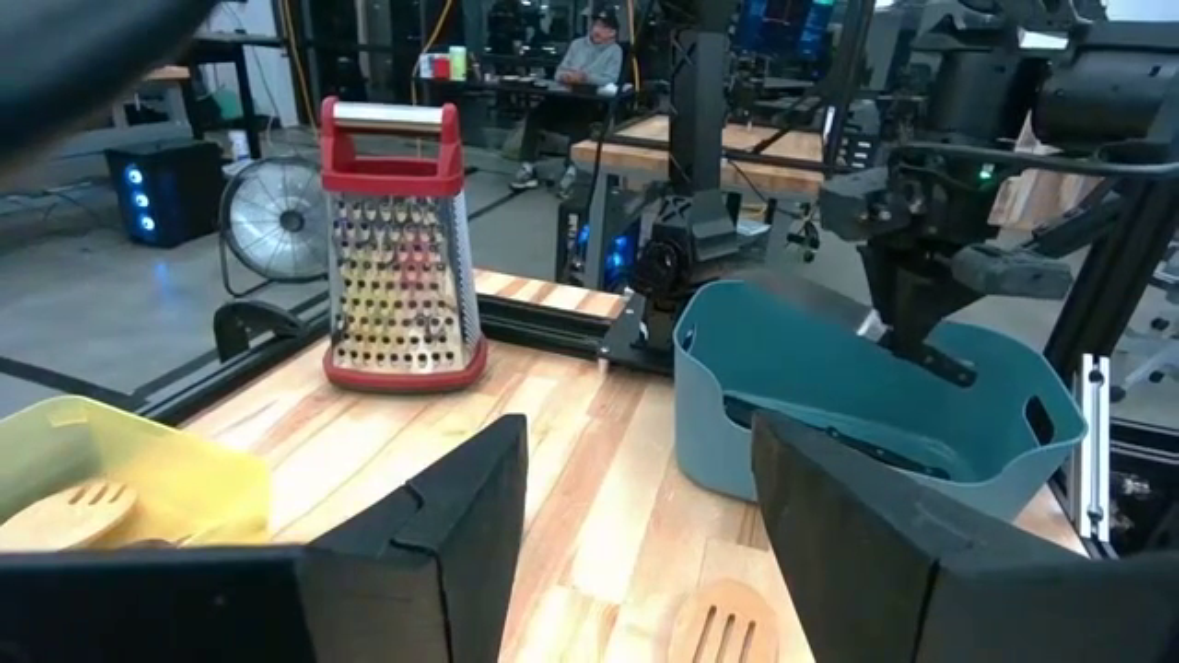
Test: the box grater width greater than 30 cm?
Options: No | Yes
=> No
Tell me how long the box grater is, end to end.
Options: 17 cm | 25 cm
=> 25 cm
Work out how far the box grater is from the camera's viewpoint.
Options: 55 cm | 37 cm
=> 55 cm
